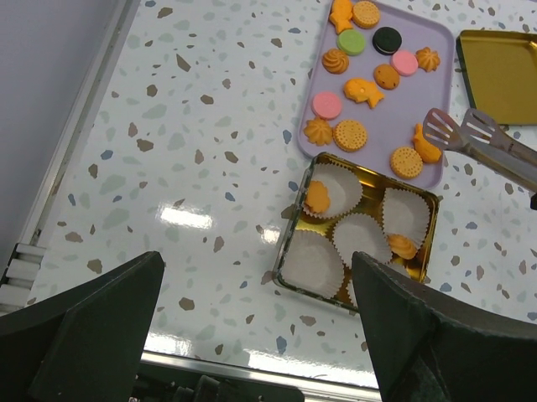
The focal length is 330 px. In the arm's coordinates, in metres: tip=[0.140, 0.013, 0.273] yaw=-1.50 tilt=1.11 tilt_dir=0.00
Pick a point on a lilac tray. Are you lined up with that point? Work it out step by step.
Lilac tray: pixel (405, 105)
Where the gripper would land if it went straight down: (235, 279)
Error right in the picture: about 0.253 m
Error up in the picture: about 0.264 m
Picture right, in the arm's axes = (cos(yaw), sin(yaw)) = (cos(-1.50), sin(-1.50)) = (0.071, -0.997)
Picture up, in the arm's axes = (-sin(yaw), cos(yaw)) = (0.997, 0.071)
Move = error right * picture right + error up * picture up = 0.253 * (0.071, -0.997) + 0.264 * (0.997, 0.071) = (0.281, -0.233) m
New position = tip + move = (0.140, 0.013) + (0.281, -0.233) = (0.421, -0.220) m
Length of the move = sqrt(0.281^2 + (-0.233)^2) = 0.365 m
Lined up (within 0.02 m)? 0.365 >= 0.02, so no
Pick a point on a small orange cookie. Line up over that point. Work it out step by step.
Small orange cookie: pixel (405, 161)
Where the gripper would land if it went straight down: (235, 279)
Error right in the picture: about 0.236 m
Error up in the picture: about 0.166 m
Picture right, in the arm's axes = (cos(yaw), sin(yaw)) = (cos(-1.50), sin(-1.50)) = (0.071, -0.997)
Picture up, in the arm's axes = (-sin(yaw), cos(yaw)) = (0.997, 0.071)
Move = error right * picture right + error up * picture up = 0.236 * (0.071, -0.997) + 0.166 * (0.997, 0.071) = (0.182, -0.224) m
New position = tip + move = (0.140, 0.013) + (0.182, -0.224) = (0.322, -0.211) m
Length of the move = sqrt(0.182^2 + (-0.224)^2) = 0.289 m
Lined up already (within 0.02 m)? 0.289 >= 0.02, so no
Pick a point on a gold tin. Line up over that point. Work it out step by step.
Gold tin: pixel (373, 182)
Where the gripper would land if it went straight down: (235, 279)
Error right in the picture: about 0.174 m
Error up in the picture: about 0.123 m
Picture right, in the arm's axes = (cos(yaw), sin(yaw)) = (cos(-1.50), sin(-1.50)) = (0.071, -0.997)
Picture up, in the arm's axes = (-sin(yaw), cos(yaw)) = (0.997, 0.071)
Move = error right * picture right + error up * picture up = 0.174 * (0.071, -0.997) + 0.123 * (0.997, 0.071) = (0.135, -0.165) m
New position = tip + move = (0.140, 0.013) + (0.135, -0.165) = (0.275, -0.152) m
Length of the move = sqrt(0.135^2 + (-0.165)^2) = 0.213 m
Lined up already (within 0.02 m)? 0.213 >= 0.02, so no
